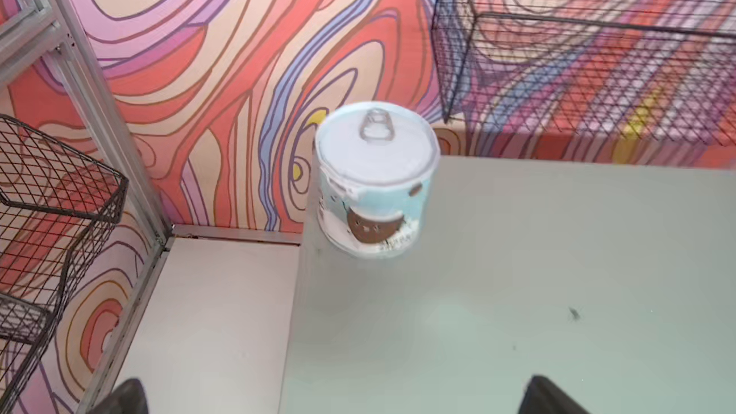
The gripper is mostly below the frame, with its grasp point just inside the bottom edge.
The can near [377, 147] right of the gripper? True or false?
true

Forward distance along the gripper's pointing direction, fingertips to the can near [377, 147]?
152 mm from the fingertips.

